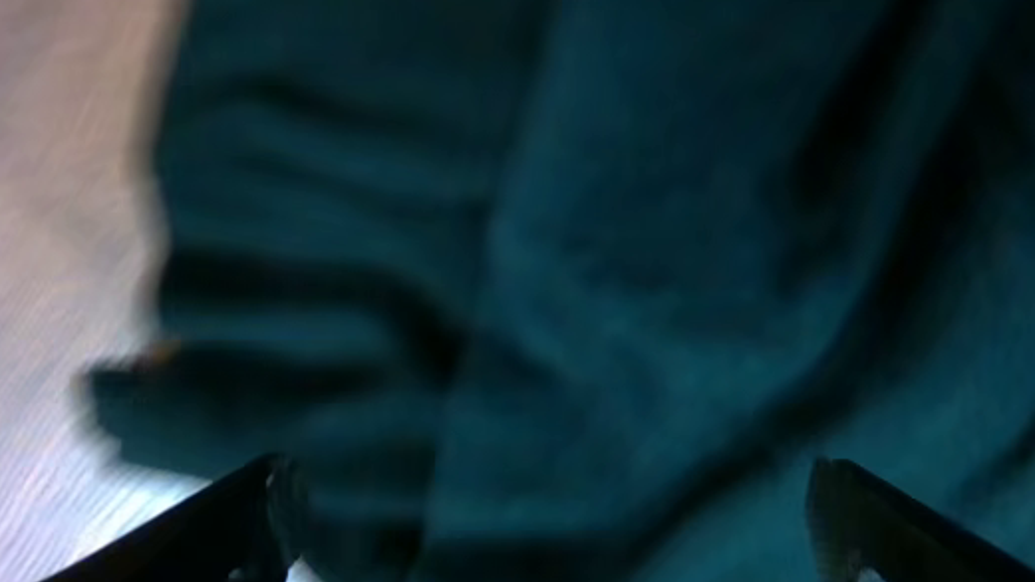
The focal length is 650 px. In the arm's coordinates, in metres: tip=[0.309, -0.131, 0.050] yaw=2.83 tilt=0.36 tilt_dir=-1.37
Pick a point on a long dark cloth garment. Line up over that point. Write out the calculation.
Long dark cloth garment: at (678, 185)
Where the gripper would land: (605, 358)
Error right in the image ≈ 0.017 m
Error up in the image ≈ 0.043 m
Image right, in the arm's axes = (cos(yaw), sin(yaw)) = (cos(2.83), sin(2.83)) = (-0.952, 0.307)
Image up, in the arm's axes = (-sin(yaw), cos(yaw)) = (-0.307, -0.952)
Move = error right × image right + error up × image up = 0.017 × (-0.952, 0.307) + 0.043 × (-0.307, -0.952) = (-0.029, -0.036) m
Goal = tip + move = (0.309, -0.131) + (-0.029, -0.036) = (0.280, -0.167) m
Length of the move = √((-0.029)² + (-0.036)²) = 0.046 m
Already lined up (within 0.02 m)? 0.046 ≥ 0.02, so no
